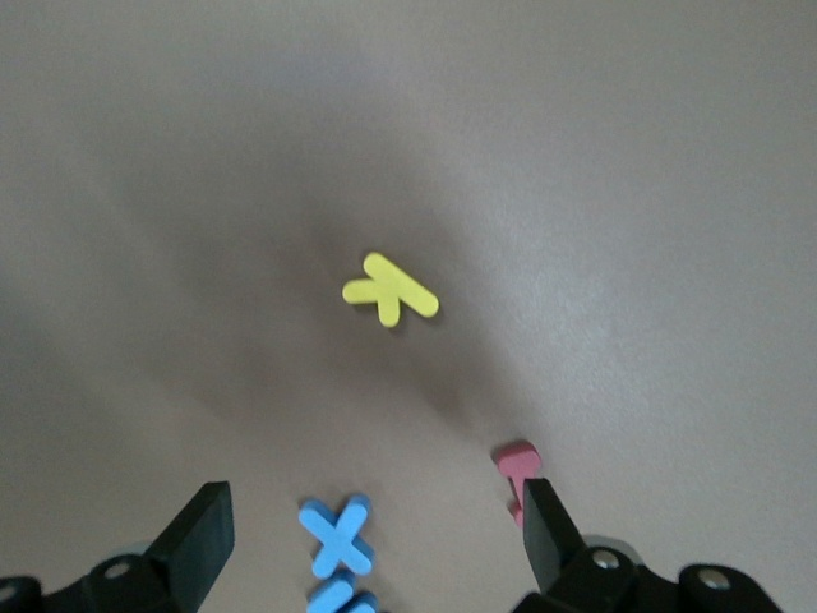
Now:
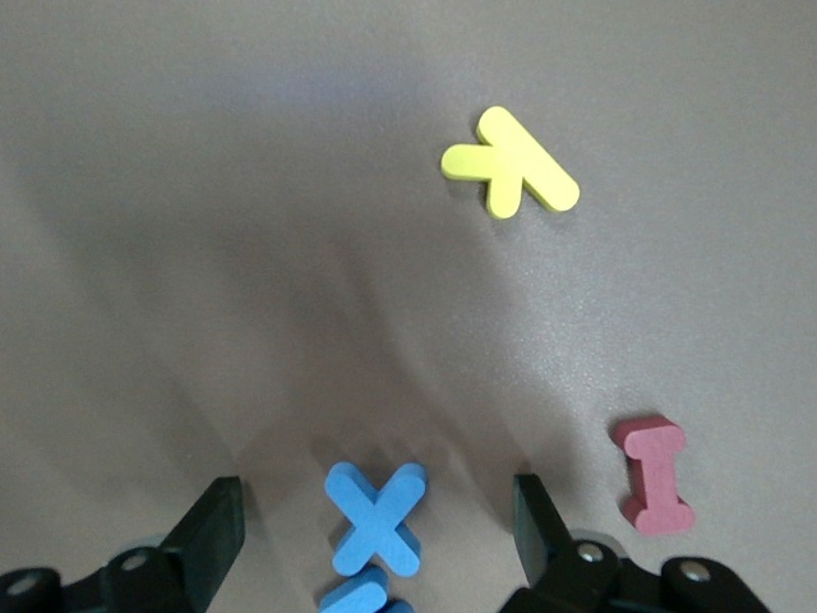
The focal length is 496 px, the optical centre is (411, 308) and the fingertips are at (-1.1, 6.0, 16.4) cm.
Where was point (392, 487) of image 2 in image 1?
[346, 513]
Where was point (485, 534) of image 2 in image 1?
[419, 539]
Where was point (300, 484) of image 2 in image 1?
[281, 519]
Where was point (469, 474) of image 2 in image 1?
[400, 497]
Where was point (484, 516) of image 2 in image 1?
[416, 526]
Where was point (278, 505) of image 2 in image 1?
[268, 534]
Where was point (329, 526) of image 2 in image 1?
[309, 546]
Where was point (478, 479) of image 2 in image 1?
[407, 500]
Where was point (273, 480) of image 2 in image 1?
[259, 517]
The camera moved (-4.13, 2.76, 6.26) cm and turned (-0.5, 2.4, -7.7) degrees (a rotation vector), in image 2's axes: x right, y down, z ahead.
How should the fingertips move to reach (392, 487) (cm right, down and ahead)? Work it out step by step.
Match in image 1: (346, 513)
Lens distortion: small
Corrected for the turn = (346, 513) rotated by (0.5, -2.4, 7.7) degrees = (298, 498)
Shift in x = 298 - 392 = -94 px
Pixels from centre = 298 - 411 = -113 px
Depth = (focal length × move right - pixels from centre × move ahead) / shift = (496 × (-4.13) - (-113) × 6.26) / (-94) = (-2048.48 - (-707.38)) / (-94) = -1341.1 / (-94) = 14.3 cm
Right of the camera = (x - centre x) × depth / focal length = (392 - 411) × 14.3 / 496 = -0.5 cm
Down from the camera = (y - centre y) × depth / focal length = (487 - 308) × 14.3 / 496 = 5.2 cm
From the fingertips = (right, down, depth) - fingertips = (-0.5, 5.2, 14.3) - (-1.1, 6.0, 16.4) = (0.6, -0.8, -2.1) cm
If I closed now, would that point be between the fingertips? maybe
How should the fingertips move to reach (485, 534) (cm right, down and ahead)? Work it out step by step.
Match in image 1: (419, 539)
Lens distortion: small
Corrected for the turn = (419, 539) rotated by (0.5, -2.4, 7.7) degrees = (368, 532)
Shift in x = 368 - 485 = -117 px
Pixels from centre = 368 - 411 = -43 px
Depth = (focal length × move right - pixels from centre × move ahead) / shift = (496 × (-4.13) - (-43) × 6.26) / (-117) = (-2048.48 - (-269.18)) / (-117) = -1779.3 / (-117) = 15.2 cm
Right of the camera = (x - centre x) × depth / focal length = (485 - 411) × 15.2 / 496 = 2.3 cm
Down from the camera = (y - centre y) × depth / focal length = (534 - 308) × 15.2 / 496 = 6.9 cm
From the fingertips = (right, down, depth) - fingertips = (2.3, 6.9, 15.2) - (-1.1, 6.0, 16.4) = (3.4, 0.9, -1.2) cm
If I closed now, would that point be between the fingertips? maybe
